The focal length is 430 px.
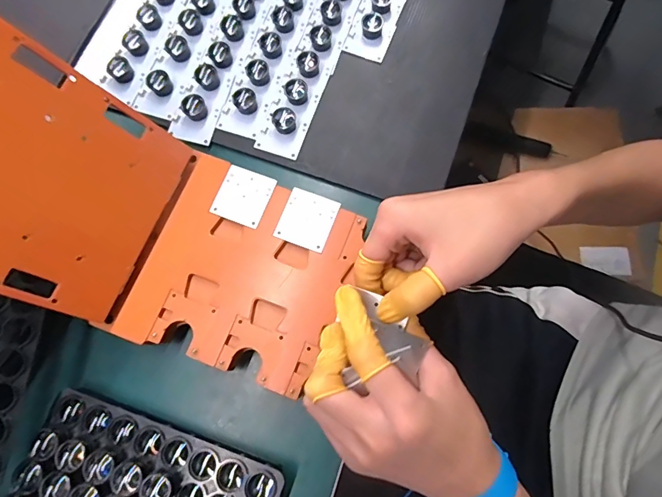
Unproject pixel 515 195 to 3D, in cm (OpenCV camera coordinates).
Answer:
(11.7, -3.4, 26.5)

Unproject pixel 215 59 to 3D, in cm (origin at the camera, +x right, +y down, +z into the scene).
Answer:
(-11.4, -18.8, 43.1)

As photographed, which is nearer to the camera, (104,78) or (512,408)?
(104,78)

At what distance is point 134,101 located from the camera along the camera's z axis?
17.34 inches

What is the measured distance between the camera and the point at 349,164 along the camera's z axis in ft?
1.401

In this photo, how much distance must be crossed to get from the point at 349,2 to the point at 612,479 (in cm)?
56.7

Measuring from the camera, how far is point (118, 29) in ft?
1.528

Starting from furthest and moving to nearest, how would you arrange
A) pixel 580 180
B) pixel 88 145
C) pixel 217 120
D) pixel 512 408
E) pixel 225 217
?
1. pixel 512 408
2. pixel 217 120
3. pixel 225 217
4. pixel 88 145
5. pixel 580 180

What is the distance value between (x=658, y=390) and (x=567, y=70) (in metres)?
1.296

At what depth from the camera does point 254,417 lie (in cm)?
36.6

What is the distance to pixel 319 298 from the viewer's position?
354 mm

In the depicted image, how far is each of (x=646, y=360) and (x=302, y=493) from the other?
1.225 feet

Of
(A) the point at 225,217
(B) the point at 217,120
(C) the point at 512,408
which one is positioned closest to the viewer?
(A) the point at 225,217

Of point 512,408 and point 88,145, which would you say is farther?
point 512,408

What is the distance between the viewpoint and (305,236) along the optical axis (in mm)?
365

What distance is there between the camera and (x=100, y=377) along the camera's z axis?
0.380 metres

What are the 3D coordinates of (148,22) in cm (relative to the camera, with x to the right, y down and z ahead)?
(-18.9, -23.4, 45.3)

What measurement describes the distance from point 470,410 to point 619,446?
0.915 feet

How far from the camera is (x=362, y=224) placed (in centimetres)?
36.7

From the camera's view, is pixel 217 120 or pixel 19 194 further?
pixel 217 120

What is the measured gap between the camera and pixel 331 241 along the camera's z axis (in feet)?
1.196

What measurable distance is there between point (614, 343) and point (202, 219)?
46.6 centimetres

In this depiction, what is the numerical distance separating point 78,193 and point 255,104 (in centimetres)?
18.4
